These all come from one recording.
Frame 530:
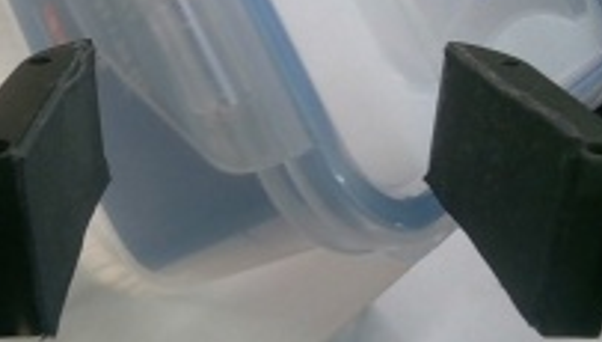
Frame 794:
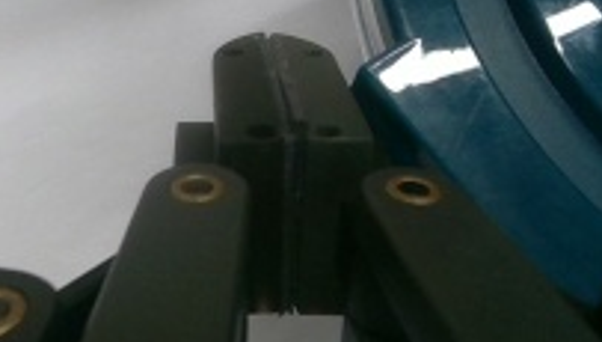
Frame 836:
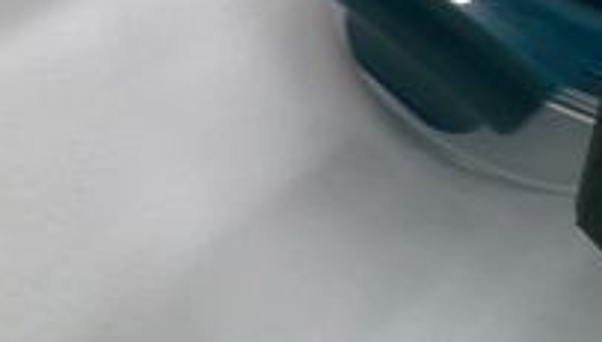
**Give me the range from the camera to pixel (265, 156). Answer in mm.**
172 millimetres

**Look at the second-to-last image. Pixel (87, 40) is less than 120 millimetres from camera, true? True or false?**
false

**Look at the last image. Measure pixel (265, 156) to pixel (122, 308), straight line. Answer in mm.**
53 millimetres

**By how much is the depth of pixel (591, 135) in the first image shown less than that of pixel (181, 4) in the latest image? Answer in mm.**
104 millimetres

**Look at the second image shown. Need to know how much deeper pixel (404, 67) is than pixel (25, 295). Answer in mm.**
38 millimetres

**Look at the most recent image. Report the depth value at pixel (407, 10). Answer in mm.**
122 millimetres

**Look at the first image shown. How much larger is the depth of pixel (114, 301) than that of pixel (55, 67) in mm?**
248 millimetres

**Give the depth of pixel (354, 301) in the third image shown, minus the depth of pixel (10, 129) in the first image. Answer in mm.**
80 millimetres

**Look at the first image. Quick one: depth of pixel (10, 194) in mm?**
73 millimetres

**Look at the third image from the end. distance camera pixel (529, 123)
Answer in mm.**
94 millimetres

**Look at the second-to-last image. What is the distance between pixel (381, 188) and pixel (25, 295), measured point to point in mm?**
41 millimetres

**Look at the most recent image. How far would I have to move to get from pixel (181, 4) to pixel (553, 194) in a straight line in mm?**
119 millimetres

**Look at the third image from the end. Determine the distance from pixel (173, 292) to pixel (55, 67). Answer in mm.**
288 millimetres

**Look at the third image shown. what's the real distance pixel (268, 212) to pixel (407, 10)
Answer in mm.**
65 millimetres

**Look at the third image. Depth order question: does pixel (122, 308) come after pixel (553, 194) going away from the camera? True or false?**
false

